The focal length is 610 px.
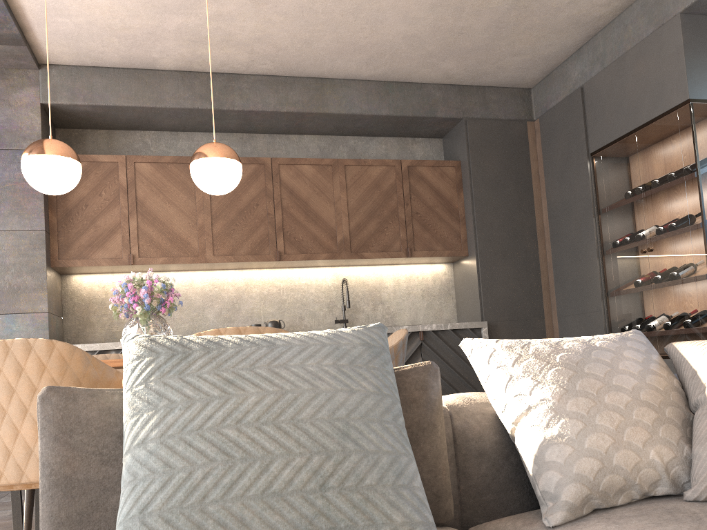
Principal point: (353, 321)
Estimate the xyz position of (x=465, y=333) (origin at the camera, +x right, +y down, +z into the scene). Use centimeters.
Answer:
(93, 11, 510)

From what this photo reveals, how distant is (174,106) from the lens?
15.5ft

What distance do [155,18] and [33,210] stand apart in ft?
5.30

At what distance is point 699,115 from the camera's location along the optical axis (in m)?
3.84

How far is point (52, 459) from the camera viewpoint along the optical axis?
1.07 m

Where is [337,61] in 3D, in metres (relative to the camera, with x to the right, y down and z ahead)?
(-0.12, -2.04, 4.80)

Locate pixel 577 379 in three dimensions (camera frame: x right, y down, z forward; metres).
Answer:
(0.48, 0.13, 1.31)

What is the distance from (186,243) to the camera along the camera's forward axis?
4.81m

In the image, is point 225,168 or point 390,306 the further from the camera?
point 390,306

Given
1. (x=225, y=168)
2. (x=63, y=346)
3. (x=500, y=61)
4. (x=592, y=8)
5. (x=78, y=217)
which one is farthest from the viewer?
(x=500, y=61)

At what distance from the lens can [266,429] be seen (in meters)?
0.99

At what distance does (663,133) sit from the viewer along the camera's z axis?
4066 millimetres

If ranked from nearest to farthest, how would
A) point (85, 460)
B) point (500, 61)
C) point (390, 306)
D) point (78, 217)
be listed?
point (85, 460) < point (78, 217) < point (500, 61) < point (390, 306)

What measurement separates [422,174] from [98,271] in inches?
111

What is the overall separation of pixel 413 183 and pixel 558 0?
176 centimetres

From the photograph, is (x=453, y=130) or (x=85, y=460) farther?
(x=453, y=130)

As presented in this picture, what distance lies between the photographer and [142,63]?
462cm

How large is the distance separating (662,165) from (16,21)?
4.36 metres

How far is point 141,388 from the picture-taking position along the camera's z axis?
3.43ft

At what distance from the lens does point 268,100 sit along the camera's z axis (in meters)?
4.92

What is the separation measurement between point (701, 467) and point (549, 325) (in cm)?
432

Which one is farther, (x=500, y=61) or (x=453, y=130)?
(x=453, y=130)

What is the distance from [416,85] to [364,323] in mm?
2115
